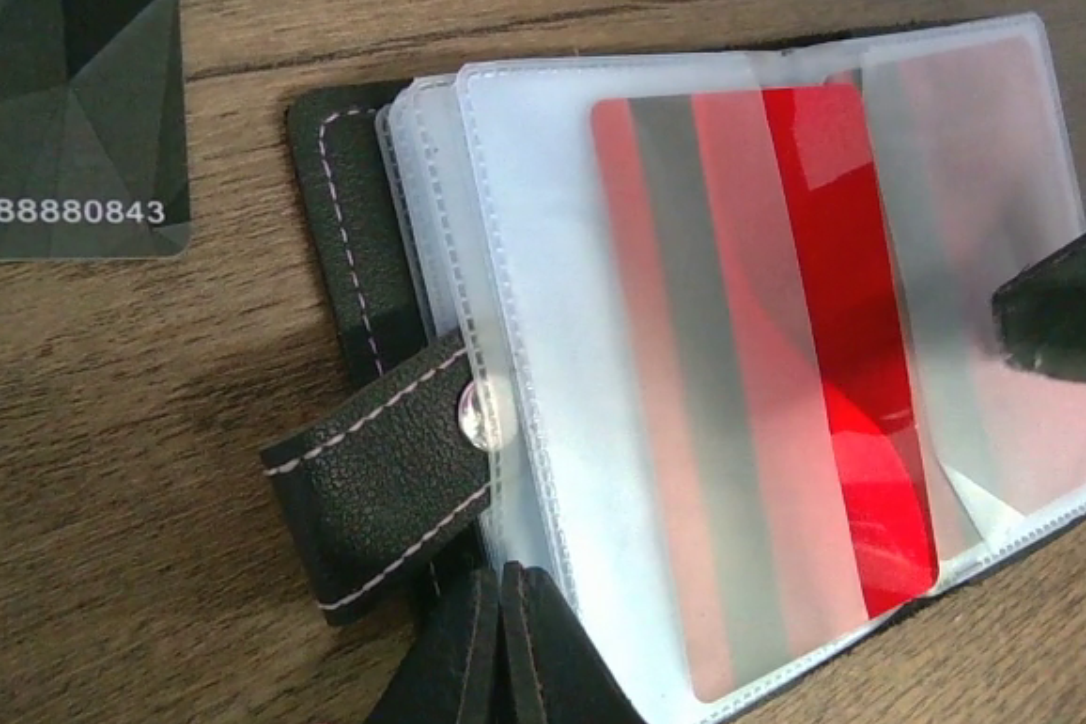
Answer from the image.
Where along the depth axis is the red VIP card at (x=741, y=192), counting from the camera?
10.8 centimetres
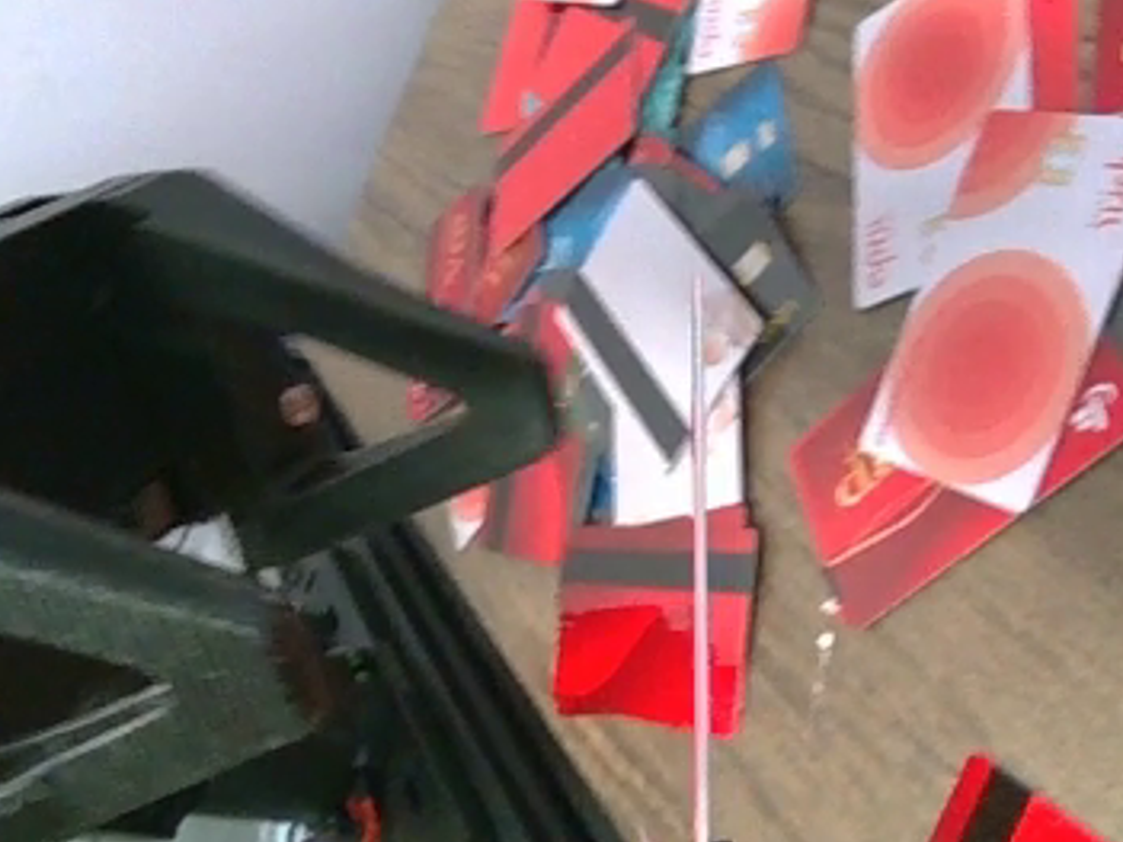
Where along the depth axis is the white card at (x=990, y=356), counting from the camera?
27.6 centimetres
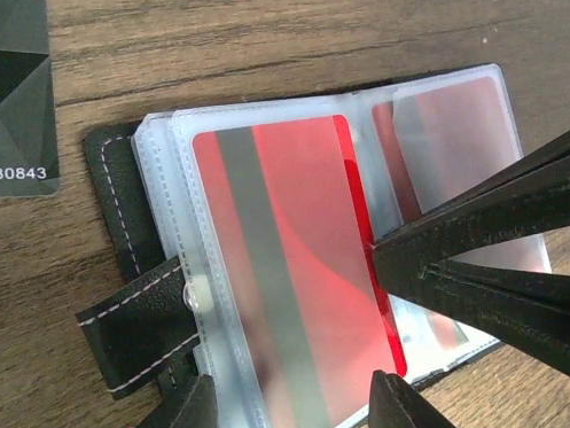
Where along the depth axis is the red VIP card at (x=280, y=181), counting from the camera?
12.2 centimetres
